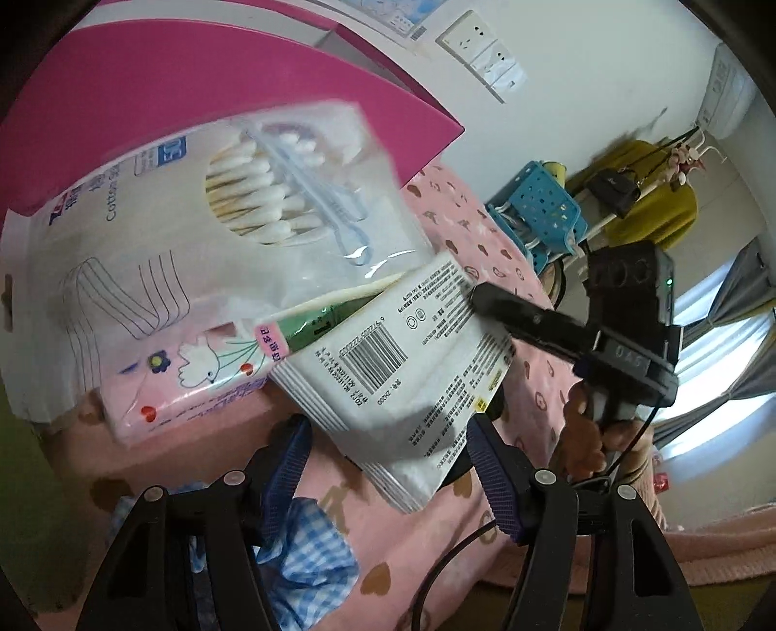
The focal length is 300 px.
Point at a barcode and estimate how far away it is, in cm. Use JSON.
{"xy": [374, 360], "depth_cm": 11.7}
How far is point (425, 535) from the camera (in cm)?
12.9
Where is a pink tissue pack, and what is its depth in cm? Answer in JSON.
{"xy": [179, 384], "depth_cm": 7.4}
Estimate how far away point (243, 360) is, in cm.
9.1
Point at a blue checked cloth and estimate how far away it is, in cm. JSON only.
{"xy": [310, 549], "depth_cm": 8.0}
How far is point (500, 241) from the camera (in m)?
0.415
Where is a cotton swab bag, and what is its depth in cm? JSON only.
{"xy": [218, 204], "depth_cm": 7.5}
